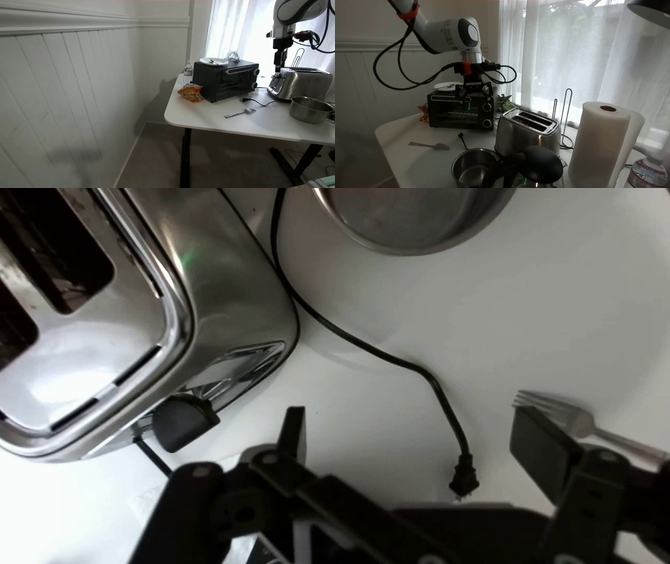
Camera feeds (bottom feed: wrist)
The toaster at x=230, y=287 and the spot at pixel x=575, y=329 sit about 30.2 centimeters from each other.
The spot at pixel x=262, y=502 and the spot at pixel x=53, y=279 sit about 17.3 centimeters from each other.
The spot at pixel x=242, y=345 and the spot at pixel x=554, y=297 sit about 28.0 centimeters from each other.
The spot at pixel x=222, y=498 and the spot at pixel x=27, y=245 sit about 18.1 centimeters from each other.
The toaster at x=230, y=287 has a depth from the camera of 22.2 centimeters.
